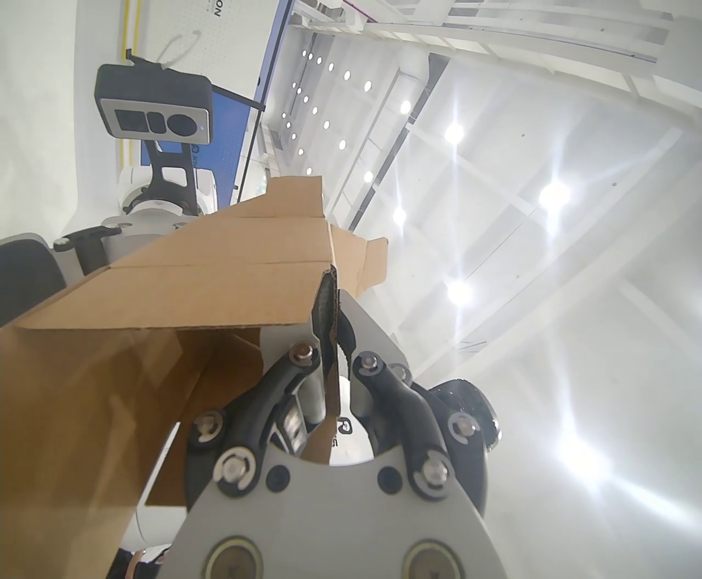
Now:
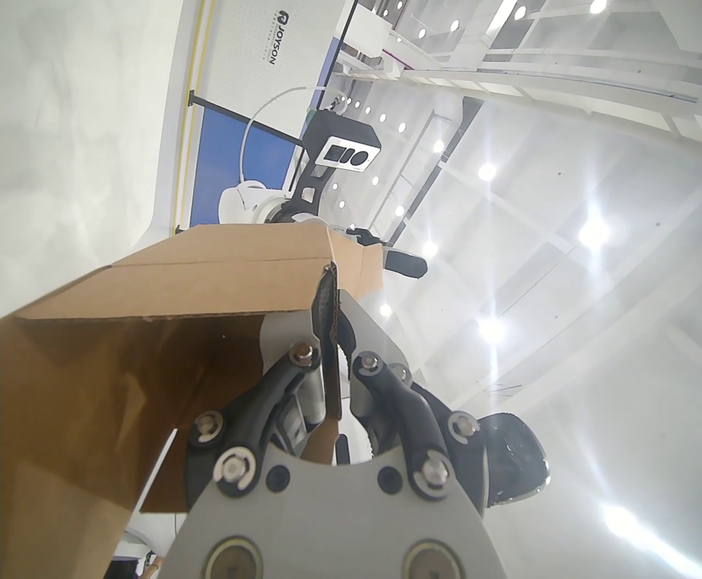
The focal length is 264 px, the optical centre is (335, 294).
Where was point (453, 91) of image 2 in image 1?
[419, 47]
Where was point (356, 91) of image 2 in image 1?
[317, 46]
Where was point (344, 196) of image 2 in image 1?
[311, 162]
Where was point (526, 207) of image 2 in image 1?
[491, 170]
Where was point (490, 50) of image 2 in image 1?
[455, 4]
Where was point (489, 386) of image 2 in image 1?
[457, 344]
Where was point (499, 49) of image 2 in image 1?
[465, 2]
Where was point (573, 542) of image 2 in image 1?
[537, 480]
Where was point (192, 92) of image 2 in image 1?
[128, 51]
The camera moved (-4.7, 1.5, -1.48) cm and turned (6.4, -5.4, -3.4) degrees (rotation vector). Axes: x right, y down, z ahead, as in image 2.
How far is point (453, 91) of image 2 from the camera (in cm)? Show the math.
In image 1: (419, 47)
Lens distortion: too large to triangulate
Estimated depth: about 499.9 cm
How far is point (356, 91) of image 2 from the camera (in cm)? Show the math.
In image 1: (317, 46)
Lens distortion: too large to triangulate
Estimated depth: about 701.9 cm
